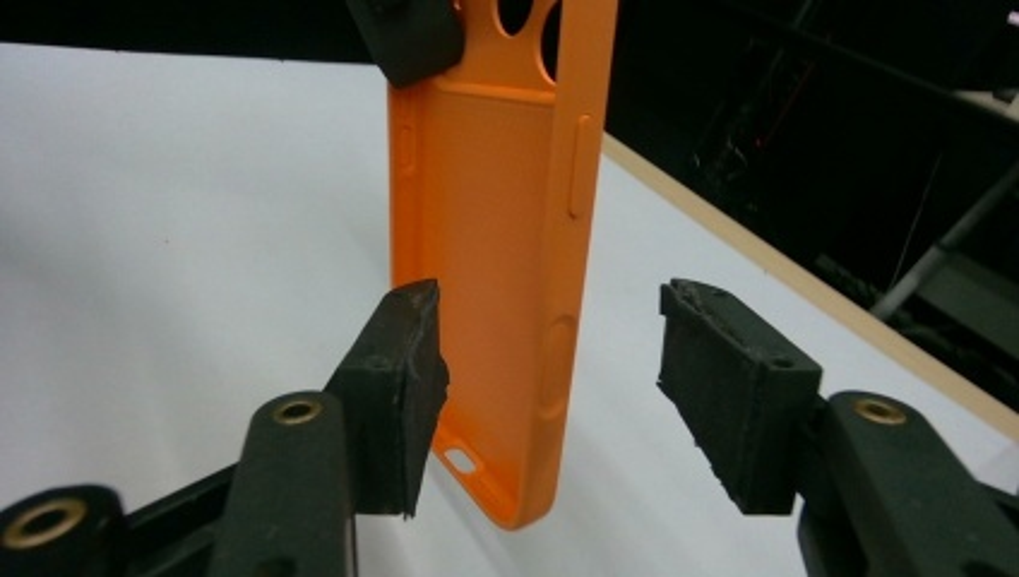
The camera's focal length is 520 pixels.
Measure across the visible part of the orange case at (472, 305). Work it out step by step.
Real span ≈ 12.9 cm
Edge pixels: (452, 472), (506, 31)
Span in pixels = sqrt((506 - 452)^2 + (472 - 31)^2) = 444 px
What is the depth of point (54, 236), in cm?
25.0
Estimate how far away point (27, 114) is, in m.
0.320
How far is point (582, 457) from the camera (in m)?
0.232
